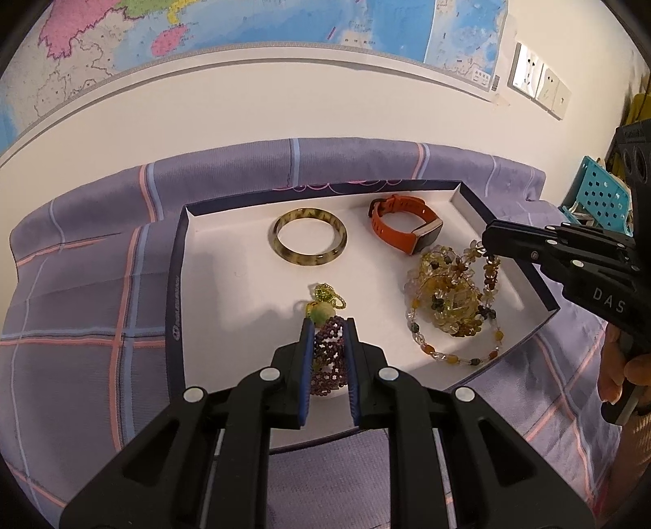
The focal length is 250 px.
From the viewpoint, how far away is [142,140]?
19.2 cm

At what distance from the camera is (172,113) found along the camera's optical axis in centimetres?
18.7

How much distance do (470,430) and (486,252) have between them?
131 millimetres

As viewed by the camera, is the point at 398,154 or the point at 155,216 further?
the point at 398,154

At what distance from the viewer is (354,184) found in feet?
0.74

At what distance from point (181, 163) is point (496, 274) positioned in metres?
0.30

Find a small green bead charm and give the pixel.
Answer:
(324, 299)

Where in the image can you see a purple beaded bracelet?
[328,358]

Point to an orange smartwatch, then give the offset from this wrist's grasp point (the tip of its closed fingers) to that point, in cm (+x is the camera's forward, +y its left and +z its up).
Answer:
(405, 224), offset (10.4, -7.7, 7.3)

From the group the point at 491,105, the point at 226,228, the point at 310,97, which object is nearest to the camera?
the point at 226,228

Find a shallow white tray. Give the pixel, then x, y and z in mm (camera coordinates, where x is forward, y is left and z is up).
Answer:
[228,261], at (186, 77, 2)

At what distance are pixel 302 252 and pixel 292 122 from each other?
15.4 centimetres

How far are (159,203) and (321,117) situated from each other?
206mm

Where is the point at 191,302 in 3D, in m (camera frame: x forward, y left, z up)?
(0.159, 0.097, -0.028)

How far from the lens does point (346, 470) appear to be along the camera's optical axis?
0.343 feet

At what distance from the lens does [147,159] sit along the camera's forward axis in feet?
0.69

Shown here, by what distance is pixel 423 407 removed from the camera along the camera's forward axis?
61mm

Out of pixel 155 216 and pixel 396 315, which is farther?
pixel 155 216

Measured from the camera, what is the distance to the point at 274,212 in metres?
0.21

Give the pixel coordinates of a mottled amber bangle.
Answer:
(308, 242)

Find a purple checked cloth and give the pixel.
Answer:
[81,305]

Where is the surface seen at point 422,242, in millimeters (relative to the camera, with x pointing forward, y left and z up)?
(204, -82, 18)

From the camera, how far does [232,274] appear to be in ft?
0.59
